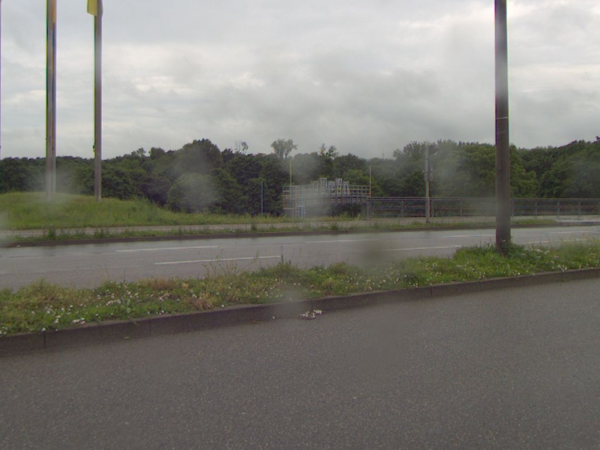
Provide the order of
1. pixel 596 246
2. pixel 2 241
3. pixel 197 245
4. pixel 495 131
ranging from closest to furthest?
pixel 495 131 → pixel 596 246 → pixel 197 245 → pixel 2 241

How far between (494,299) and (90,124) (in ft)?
105

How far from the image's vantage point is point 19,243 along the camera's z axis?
53.4 feet

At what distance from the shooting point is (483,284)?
27.8ft

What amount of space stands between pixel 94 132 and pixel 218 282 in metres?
31.3

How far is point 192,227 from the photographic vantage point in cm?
1969

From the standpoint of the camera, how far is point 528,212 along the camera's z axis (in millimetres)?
31012

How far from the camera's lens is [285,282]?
699 cm

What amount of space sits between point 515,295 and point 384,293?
1.75 m

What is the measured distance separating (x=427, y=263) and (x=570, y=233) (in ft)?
16.0

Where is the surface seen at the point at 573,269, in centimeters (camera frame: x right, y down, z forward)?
(439, 67, 1003)

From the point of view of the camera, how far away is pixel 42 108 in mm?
28294

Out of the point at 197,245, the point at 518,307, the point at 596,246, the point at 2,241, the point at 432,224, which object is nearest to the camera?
the point at 518,307

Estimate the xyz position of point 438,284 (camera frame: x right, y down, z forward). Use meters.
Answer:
(1.81, 0.74, 8.01)

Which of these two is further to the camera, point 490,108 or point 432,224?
point 432,224

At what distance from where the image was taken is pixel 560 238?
11121 millimetres

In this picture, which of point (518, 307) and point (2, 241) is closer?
point (518, 307)

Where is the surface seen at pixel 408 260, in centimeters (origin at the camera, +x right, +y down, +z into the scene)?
(148, 47, 826)

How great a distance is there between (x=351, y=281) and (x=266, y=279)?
3.58 ft

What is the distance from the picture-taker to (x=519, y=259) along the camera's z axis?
31.5 ft

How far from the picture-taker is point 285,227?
21636 mm

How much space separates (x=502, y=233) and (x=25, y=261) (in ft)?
28.6

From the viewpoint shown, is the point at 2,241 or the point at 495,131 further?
the point at 2,241
